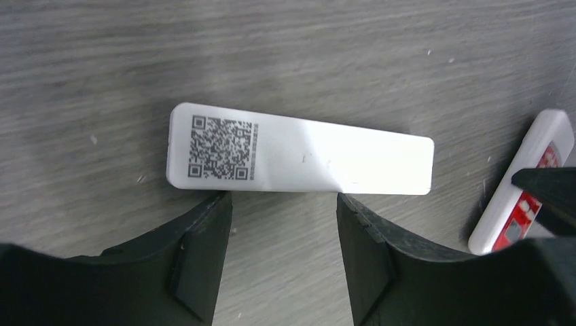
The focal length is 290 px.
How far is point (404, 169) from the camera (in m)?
0.17
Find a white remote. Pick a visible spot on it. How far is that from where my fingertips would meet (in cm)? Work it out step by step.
Where the fingertips would meet: pixel (281, 199), depth ≈ 14.9 cm
White remote: pixel (238, 149), depth ≈ 12.8 cm
Forward = object depth − fingertip depth = 12.8 − 14.9 = -2.1 cm
Right of the fingertips ≈ -1.8 cm
Down from the fingertips ≈ -2.4 cm
Straight-line distance = √(forward² + right² + down²) = √((-2.1)² + (-1.8)² + (-2.4)²) = 3.7 cm
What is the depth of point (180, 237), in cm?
8.7
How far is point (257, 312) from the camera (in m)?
0.17
